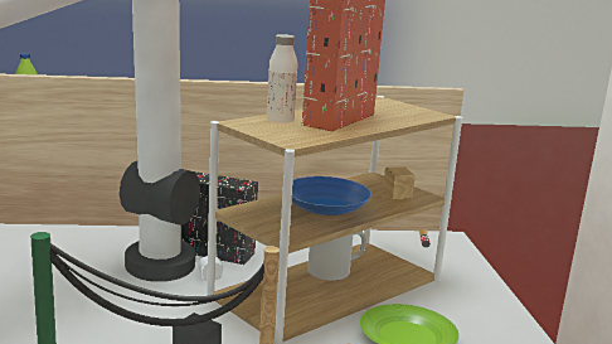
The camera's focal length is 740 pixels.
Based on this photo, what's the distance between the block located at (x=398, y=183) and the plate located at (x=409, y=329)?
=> 0.27 m
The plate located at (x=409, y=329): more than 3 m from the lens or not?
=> nope
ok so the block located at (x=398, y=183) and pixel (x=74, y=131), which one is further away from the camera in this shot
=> pixel (x=74, y=131)
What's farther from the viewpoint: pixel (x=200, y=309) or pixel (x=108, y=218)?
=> pixel (x=108, y=218)
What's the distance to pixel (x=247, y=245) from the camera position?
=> 1.46 m
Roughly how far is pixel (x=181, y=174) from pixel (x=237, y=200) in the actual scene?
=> 0.14 m
